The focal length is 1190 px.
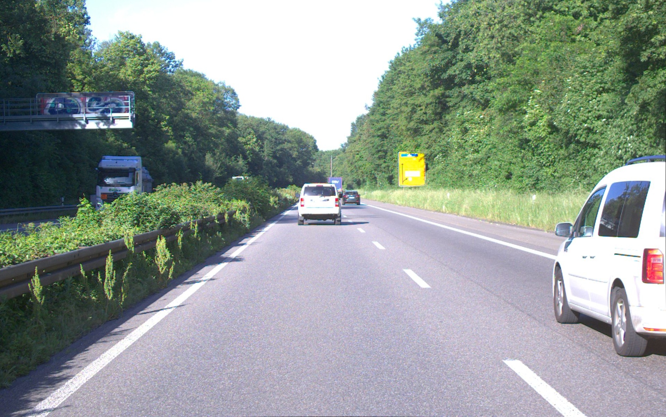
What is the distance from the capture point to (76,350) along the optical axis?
11.0m

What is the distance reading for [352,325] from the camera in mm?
13194

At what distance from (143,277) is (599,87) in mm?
34258

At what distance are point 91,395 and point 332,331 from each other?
14.3ft

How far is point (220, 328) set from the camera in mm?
12782

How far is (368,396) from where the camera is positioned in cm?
874

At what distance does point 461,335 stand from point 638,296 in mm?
2373

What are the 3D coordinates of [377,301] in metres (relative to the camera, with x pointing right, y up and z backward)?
(0.63, -1.29, -15.94)

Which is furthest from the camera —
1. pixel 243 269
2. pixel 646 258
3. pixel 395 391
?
pixel 243 269

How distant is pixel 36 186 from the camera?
3067 inches

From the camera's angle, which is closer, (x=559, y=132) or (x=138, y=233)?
(x=138, y=233)

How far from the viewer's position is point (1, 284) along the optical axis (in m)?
10.7

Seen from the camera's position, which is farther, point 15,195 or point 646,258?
point 15,195

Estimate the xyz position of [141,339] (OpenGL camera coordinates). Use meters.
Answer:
(-1.88, -1.34, -11.82)

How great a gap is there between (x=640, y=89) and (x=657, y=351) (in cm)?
3428

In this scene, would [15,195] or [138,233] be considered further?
[15,195]

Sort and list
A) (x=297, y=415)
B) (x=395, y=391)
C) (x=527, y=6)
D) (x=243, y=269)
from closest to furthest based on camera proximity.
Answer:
(x=297, y=415) < (x=395, y=391) < (x=243, y=269) < (x=527, y=6)

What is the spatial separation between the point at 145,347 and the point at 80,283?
2280 millimetres

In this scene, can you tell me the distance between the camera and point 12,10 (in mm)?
60007

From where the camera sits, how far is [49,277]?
12.5 meters

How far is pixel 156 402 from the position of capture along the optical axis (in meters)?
8.38

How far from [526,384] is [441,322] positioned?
419 cm

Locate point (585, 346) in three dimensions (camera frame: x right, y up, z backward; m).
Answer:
(2.48, -1.37, -11.59)
